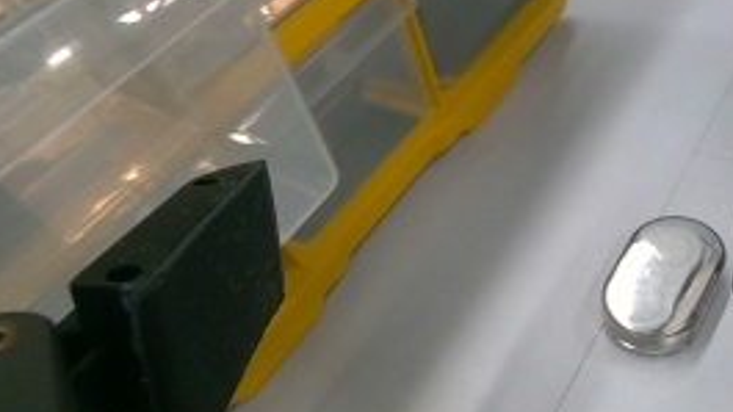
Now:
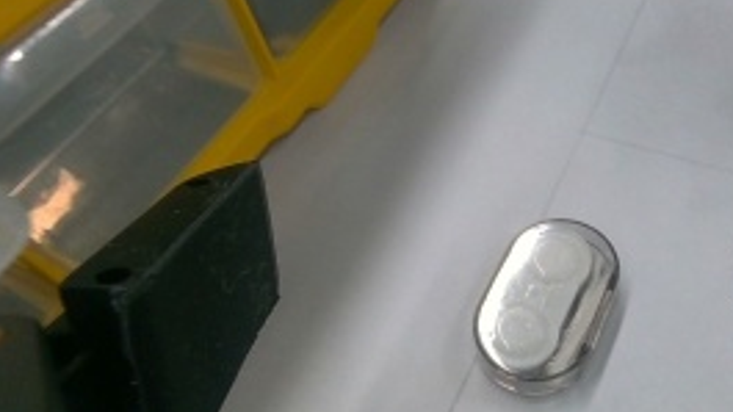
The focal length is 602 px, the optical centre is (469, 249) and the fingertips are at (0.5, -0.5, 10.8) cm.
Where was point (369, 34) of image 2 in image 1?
[512, 73]
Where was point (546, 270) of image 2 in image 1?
[663, 256]
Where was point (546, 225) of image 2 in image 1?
[663, 221]
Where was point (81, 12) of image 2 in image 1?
[328, 53]
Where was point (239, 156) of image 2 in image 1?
[409, 167]
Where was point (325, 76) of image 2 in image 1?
[476, 105]
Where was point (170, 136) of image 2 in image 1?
[350, 154]
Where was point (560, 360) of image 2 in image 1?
[674, 324]
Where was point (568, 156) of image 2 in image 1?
[682, 169]
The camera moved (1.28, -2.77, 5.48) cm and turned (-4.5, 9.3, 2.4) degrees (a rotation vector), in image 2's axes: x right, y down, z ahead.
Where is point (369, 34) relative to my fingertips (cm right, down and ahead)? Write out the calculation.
In image 1: (512, 73)
Lens distortion: small
Without the rotation = (512, 73) rotated by (4.5, -9.3, -2.4) degrees = (405, 20)
Parallax in x = 405 − 369 = 36 px
Pixels from centre = 405 − 469 = -64 px
Depth = (focal length × move right − pixels from centre × move ahead) ÷ parallax = (602 × 1.28 − (-64) × 5.48) ÷ 36 = (770.56 − (-350.72)) ÷ 36 = 1121.28 ÷ 36 = 31.1 cm
Right of the camera = (x − centre x) × depth ÷ focal length = (369 − 469) × 31.1 ÷ 602 = -5.2 cm
Down from the camera = (y − centre y) × depth ÷ focal length = (34 − 249) × 31.1 ÷ 602 = -11.1 cm
Offset = (right, down, depth) − fingertips = (-5.2, -11.1, 31.1) − (0.5, -0.5, 10.8) = (-5.7, -10.6, 20.3) cm
Would the fingertips close on that exact spot? no
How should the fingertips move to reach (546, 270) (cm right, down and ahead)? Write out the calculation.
In image 1: (663, 256)
Lens distortion: small
Without the rotation = (663, 256) rotated by (4.5, -9.3, -2.4) degrees = (559, 203)
Parallax in y = 203 − 270 = -67 px
Pixels from centre = 203 − 249 = -46 px
Depth = (focal length × move down − pixels from centre × move ahead) ÷ parallax = (602 × (-2.77) − (-46) × 5.48) ÷ (-67) = (-1667.54 − (-252.08)) ÷ (-67) = -1415.46 ÷ (-67) = 21.1 cm
Right of the camera = (x − centre x) × depth ÷ focal length = (546 − 469) × 21.1 ÷ 602 = 2.7 cm
Down from the camera = (y − centre y) × depth ÷ focal length = (270 − 249) × 21.1 ÷ 602 = 0.7 cm
Offset = (right, down, depth) − fingertips = (2.7, 0.7, 21.1) − (0.5, -0.5, 10.8) = (2.2, 1.2, 10.3) cm
Would the fingertips close on that exact spot? no
